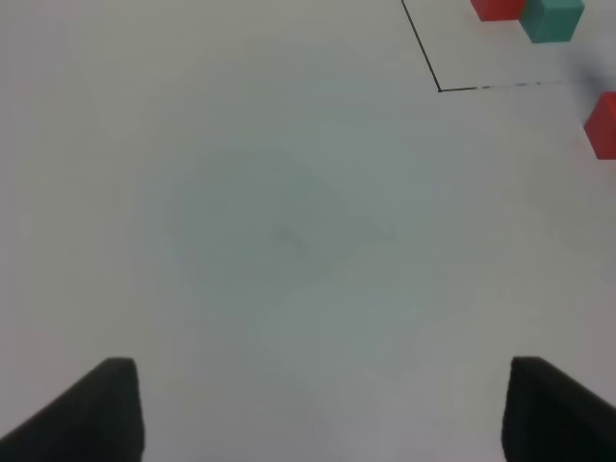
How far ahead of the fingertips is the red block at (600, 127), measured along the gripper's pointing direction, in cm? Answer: ~37 centimetres
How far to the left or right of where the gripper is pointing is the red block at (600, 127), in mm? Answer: Right: 230 millimetres
